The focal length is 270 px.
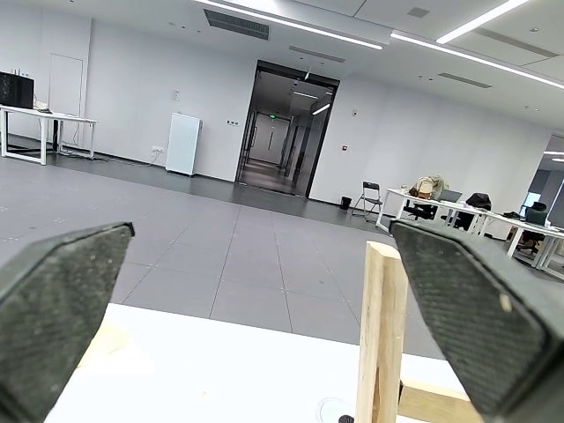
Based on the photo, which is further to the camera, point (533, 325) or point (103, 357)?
point (103, 357)

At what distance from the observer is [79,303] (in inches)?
2.71

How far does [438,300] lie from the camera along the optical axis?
0.234 ft

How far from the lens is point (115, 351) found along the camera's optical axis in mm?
341

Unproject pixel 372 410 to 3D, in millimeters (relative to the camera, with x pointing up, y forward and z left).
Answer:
(-148, 209, -74)

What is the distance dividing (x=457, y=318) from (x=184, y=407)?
32.5 centimetres

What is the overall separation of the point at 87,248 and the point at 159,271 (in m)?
1.89

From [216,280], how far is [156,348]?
152.9 cm

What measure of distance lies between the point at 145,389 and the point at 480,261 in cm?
35.9

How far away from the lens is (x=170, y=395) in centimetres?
30.2

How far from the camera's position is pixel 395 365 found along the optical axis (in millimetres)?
197

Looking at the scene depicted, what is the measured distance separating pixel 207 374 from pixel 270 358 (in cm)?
9.3

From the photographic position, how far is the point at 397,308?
0.616 feet

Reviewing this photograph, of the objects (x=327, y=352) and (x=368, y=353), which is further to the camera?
(x=327, y=352)

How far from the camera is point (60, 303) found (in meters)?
0.06

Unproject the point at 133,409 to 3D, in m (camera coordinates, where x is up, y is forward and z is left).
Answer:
(-0.196, 0.277, 0.149)

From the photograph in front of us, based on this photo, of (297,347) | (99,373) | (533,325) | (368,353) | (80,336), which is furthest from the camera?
(297,347)

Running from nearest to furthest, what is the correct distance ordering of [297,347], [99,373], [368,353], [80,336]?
[80,336] < [368,353] < [99,373] < [297,347]

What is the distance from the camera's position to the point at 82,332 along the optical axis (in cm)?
7.0

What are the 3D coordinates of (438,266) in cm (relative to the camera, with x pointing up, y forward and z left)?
(-1.2, 7.0, -4.2)

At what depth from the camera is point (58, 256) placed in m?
0.06

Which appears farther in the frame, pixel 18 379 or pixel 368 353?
pixel 368 353
